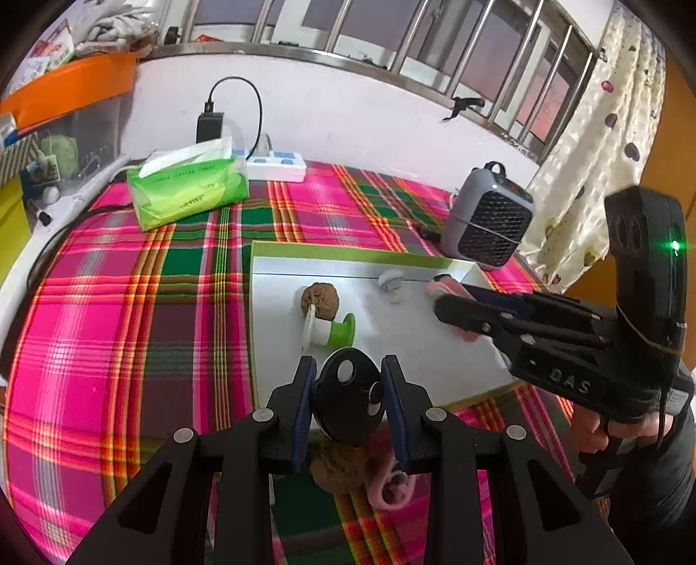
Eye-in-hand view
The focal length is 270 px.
Work out how far point (391, 492) is from the camera's viewpoint. Reply in plain English. Approximately 0.121m.
Given point (442, 173) and point (393, 490), return the one closer to the camera. Reply in plain English. Point (393, 490) is nearer the lens.
What is the depth separation between point (537, 421) and point (501, 224), the farther of the two? Reply in plain English. Depth difference is 0.100m.
Could you check if point (383, 111) is closer to the camera than 0.19m? No.
